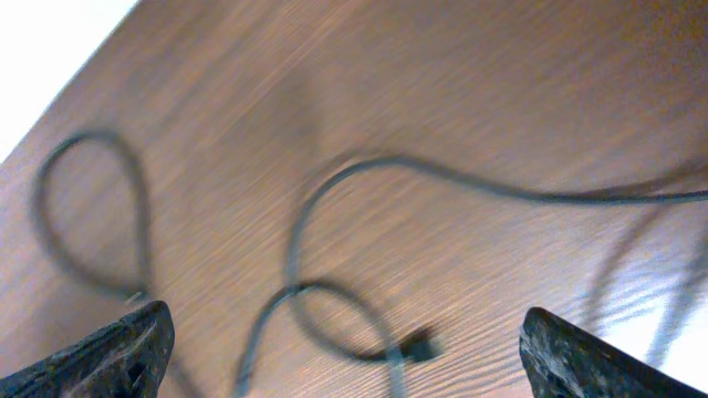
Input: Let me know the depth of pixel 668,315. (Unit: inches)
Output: 8 in
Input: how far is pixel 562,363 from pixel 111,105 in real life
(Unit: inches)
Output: 15 in
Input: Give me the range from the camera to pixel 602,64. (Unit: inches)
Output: 9 in
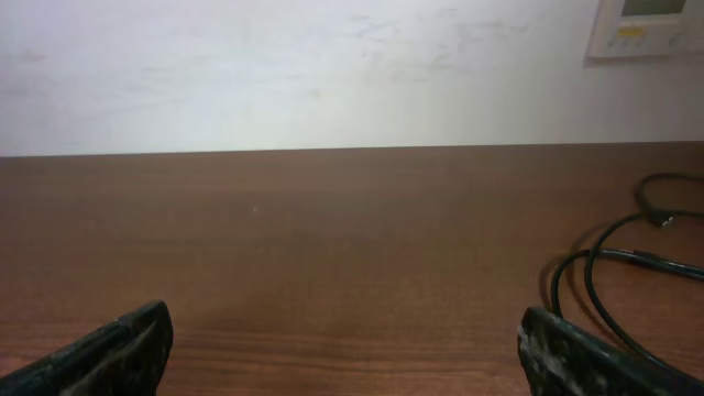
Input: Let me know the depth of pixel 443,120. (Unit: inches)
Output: 23 in
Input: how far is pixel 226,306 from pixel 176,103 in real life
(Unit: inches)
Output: 16 in
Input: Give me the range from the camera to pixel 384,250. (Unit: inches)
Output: 15 in
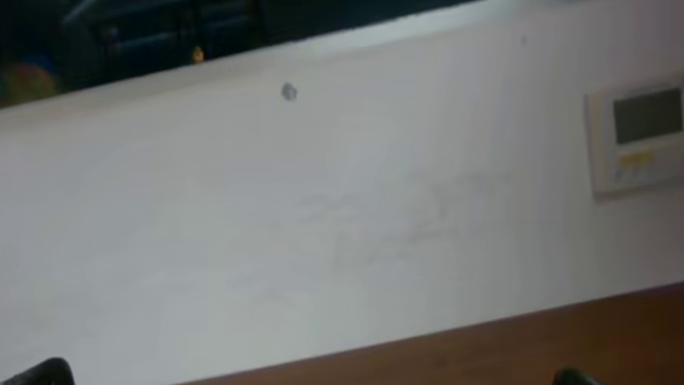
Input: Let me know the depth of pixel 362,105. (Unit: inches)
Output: 23 in
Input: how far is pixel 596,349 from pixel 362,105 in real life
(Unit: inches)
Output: 15 in
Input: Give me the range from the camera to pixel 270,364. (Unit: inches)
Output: 24 in
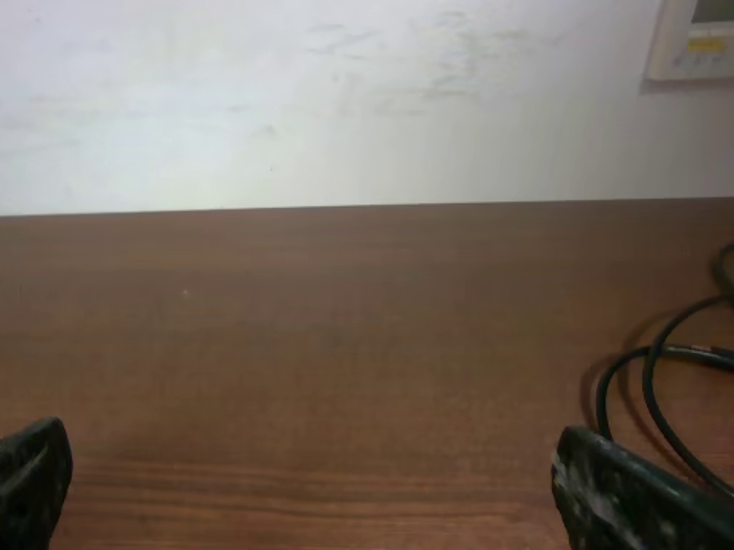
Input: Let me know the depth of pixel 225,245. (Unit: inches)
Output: 21 in
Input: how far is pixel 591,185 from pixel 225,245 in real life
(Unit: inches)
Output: 17 in
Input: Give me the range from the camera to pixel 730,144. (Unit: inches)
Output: 24 in
